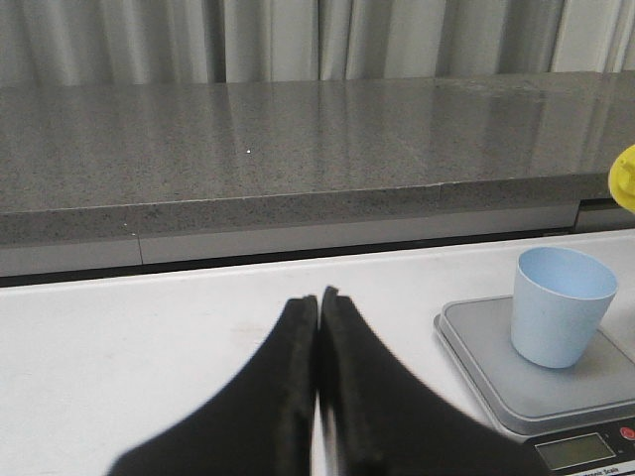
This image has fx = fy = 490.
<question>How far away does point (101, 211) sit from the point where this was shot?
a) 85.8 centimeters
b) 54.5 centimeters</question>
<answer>b)</answer>
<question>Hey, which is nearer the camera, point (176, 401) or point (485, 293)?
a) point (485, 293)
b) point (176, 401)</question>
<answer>b)</answer>
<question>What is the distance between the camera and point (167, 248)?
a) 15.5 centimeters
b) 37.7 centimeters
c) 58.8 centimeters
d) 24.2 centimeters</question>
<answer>c)</answer>
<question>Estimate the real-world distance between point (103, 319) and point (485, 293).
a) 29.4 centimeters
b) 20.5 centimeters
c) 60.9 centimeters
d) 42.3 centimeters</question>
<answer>d)</answer>
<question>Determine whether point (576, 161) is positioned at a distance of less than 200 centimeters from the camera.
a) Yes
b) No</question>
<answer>a)</answer>
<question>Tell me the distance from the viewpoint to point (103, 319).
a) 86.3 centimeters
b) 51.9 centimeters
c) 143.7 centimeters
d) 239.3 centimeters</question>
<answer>b)</answer>
